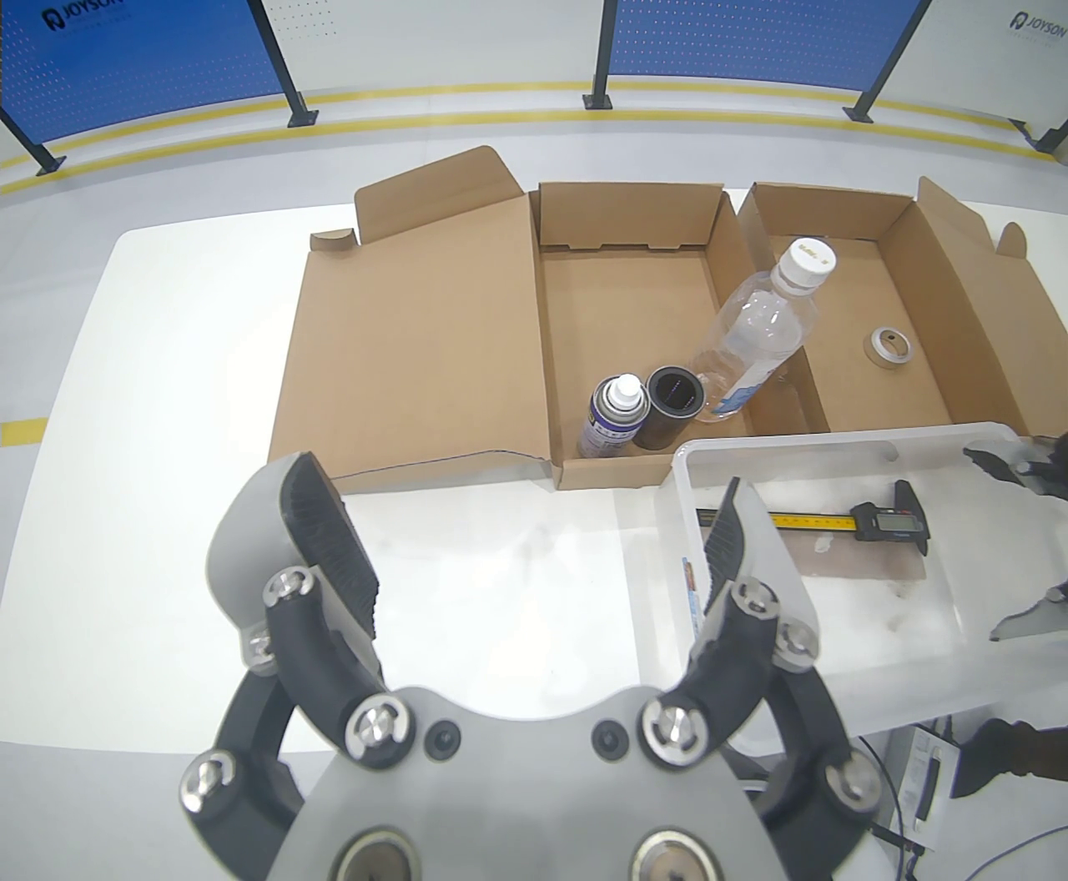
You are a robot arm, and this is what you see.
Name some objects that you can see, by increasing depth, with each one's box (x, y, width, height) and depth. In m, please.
1. clear plastic bottle: [690, 239, 146, 183], 0.269 m
2. spray can: [579, 374, 71, 84], 0.290 m
3. black cylindrical container: [633, 366, 72, 84], 0.340 m
4. black digital caliper: [697, 480, 233, 76], 0.347 m
5. cardboard box: [270, 147, 790, 344], 0.375 m
6. tape roll: [864, 326, 49, 44], 0.430 m

